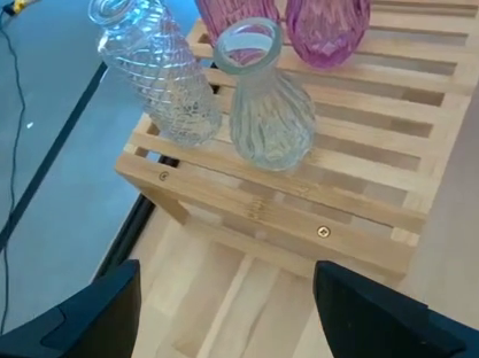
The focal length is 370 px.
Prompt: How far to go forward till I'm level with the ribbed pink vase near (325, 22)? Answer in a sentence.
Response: The axial distance from the jaws to the ribbed pink vase near (325, 22) is 19.5 centimetres.

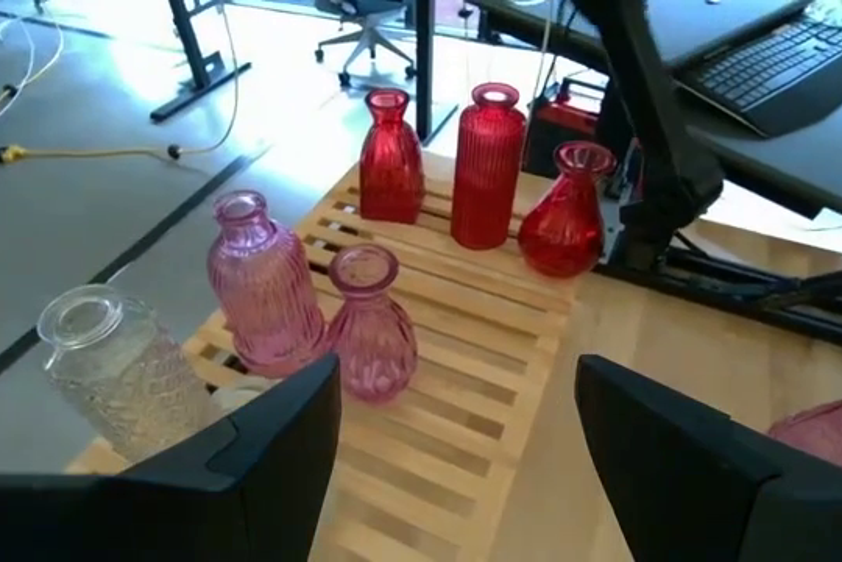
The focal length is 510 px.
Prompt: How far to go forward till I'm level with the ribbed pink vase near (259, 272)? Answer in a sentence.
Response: The axial distance from the jaws to the ribbed pink vase near (259, 272) is 18.4 centimetres.

